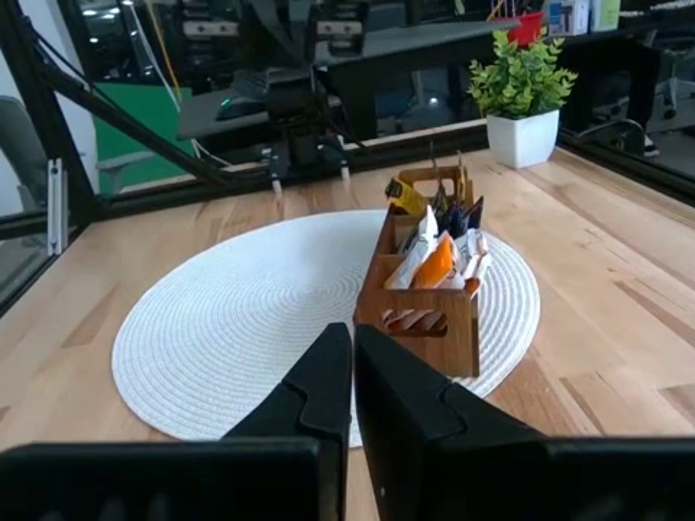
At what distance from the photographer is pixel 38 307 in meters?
0.491

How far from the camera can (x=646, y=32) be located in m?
2.229

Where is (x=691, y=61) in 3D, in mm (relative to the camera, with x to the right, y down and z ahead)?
(2349, -1366, 3385)

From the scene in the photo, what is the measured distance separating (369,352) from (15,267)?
0.725 metres

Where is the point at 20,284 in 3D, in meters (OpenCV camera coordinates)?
(-0.402, 0.029, 0.546)

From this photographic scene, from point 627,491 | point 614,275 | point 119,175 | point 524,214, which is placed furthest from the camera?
point 119,175

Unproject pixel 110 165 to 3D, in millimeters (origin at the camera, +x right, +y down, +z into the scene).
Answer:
(-991, -397, 1892)

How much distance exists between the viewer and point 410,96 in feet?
3.470

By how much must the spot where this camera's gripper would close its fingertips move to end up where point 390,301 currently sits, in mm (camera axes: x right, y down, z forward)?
(23, 6, 178)

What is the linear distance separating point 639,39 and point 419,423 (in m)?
2.909

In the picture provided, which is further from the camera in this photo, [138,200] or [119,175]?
[119,175]

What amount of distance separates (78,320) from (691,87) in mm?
4259

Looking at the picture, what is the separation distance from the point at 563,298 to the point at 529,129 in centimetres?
32.4

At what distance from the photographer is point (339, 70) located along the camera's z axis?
0.988m

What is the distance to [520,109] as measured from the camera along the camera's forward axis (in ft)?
2.017

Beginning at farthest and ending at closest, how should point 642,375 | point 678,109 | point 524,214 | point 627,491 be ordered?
1. point 678,109
2. point 524,214
3. point 642,375
4. point 627,491

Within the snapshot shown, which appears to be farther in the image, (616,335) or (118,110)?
(118,110)

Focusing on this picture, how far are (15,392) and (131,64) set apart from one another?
161.74 inches

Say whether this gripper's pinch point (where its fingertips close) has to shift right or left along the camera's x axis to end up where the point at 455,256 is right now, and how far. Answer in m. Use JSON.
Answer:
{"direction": "right", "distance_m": 0.065}

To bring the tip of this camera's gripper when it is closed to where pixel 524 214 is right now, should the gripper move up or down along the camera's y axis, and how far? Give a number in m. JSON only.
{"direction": "up", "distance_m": 0.068}

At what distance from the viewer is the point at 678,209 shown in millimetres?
482

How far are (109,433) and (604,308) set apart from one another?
1.197ft

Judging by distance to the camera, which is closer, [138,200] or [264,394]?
[264,394]

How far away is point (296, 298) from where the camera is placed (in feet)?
1.412

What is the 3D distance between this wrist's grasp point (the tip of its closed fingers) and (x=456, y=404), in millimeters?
42

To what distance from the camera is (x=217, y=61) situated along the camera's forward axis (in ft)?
1.450

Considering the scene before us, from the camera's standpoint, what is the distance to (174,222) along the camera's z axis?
674 millimetres
